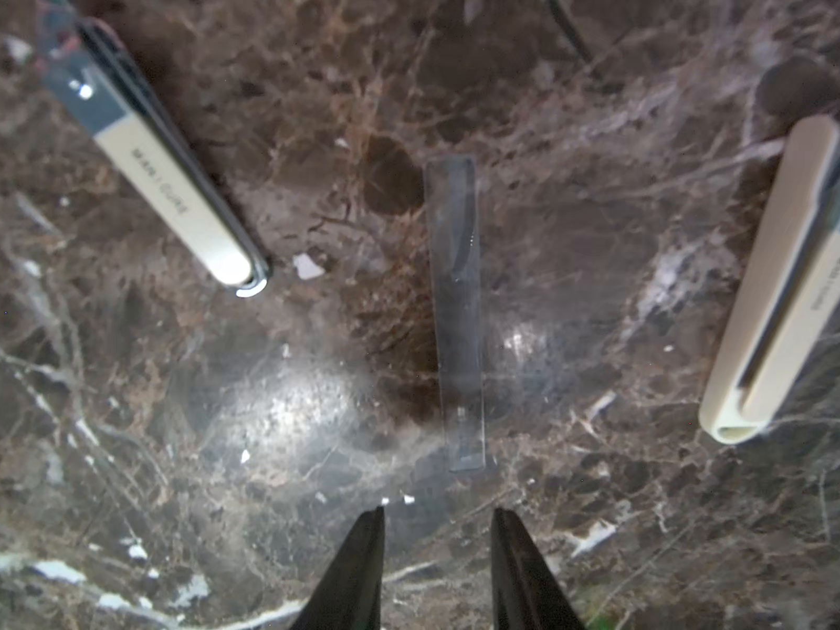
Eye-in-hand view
Prompt: Should the camera pan right to bring the sleeved clipper @ 787,273 to the centre of the shot?
Response: Yes.

Prompt: If the arm picks up objects in order from the right of the image to the left, which does it grab first, the sleeved clipper @ 787,273 or the cream-handled clipper @ 170,180?
Response: The sleeved clipper.

